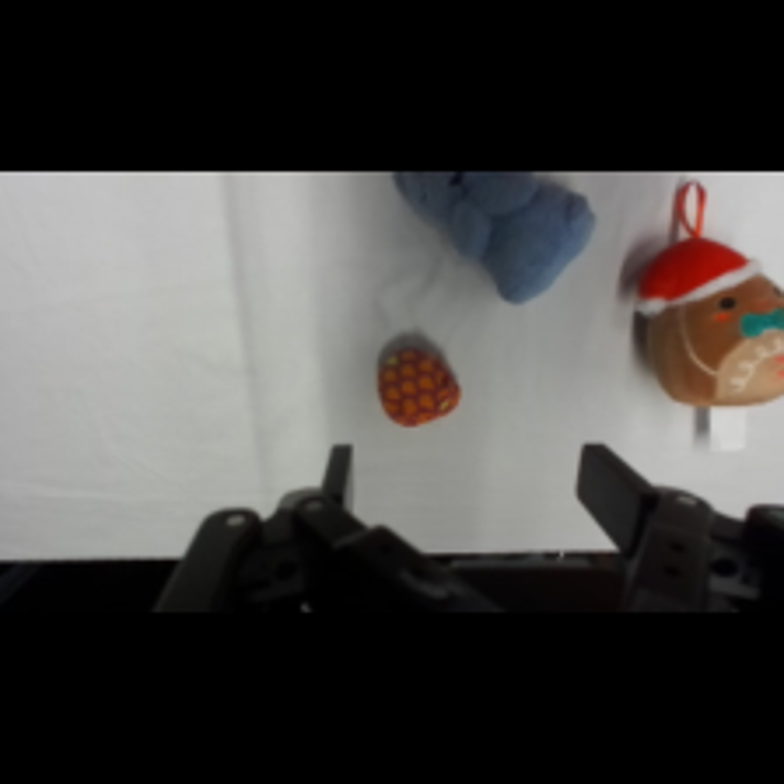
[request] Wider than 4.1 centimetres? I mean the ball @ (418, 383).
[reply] yes
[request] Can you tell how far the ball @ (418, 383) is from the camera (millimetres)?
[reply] 340 millimetres
